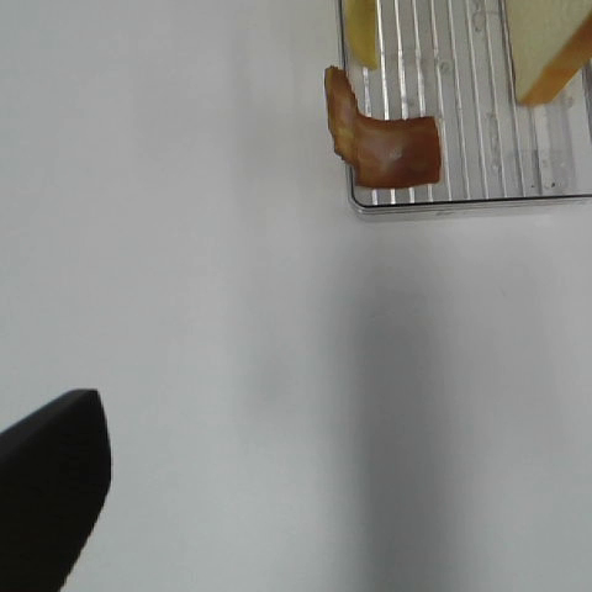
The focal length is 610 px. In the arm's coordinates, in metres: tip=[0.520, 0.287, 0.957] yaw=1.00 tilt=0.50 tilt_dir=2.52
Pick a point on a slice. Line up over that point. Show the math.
Slice: at (556, 36)
Spot straight below the gripper: (333, 380)
Error right in the picture ~ 0.111 m
Error up in the picture ~ 0.177 m
Picture right, in the arm's axes = (cos(yaw), sin(yaw)) = (cos(1.00), sin(1.00)) = (0.540, 0.841)
Picture up, in the arm's axes = (-sin(yaw), cos(yaw)) = (-0.841, 0.540)
Move = error right * picture right + error up * picture up = 0.111 * (0.540, 0.841) + 0.177 * (-0.841, 0.540) = (-0.089, 0.189) m
New position = tip + move = (0.520, 0.287) + (-0.089, 0.189) = (0.431, 0.476) m
Length of the move = sqrt((-0.089)**2 + 0.189**2) = 0.209 m
Lined up before moving (within 0.02 m)? 0.209 >= 0.02, so no
